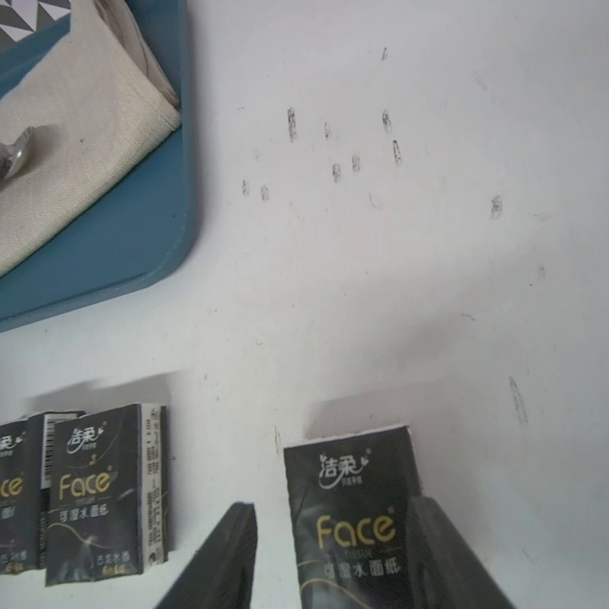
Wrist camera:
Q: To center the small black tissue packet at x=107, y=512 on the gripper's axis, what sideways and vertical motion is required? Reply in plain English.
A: The in-plane displacement from the gripper axis to the small black tissue packet at x=107, y=512 amounts to 8.1 cm to the left and 4.0 cm down.
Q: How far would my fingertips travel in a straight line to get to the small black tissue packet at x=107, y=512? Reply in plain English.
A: The separation between the fingertips and the small black tissue packet at x=107, y=512 measures 9.5 cm.
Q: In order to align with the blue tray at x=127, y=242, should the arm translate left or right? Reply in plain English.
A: With respect to the fingers, the blue tray is located on the left.
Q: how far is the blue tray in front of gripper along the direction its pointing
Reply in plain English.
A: Along the gripper's pointing direction, the blue tray lies ahead of the fingertips by 12.2 cm.
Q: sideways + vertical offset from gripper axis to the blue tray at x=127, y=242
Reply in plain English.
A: To line the gripper up with the blue tray at x=127, y=242 in its own frame, it should move 10.0 cm to the left and 3.8 cm up.
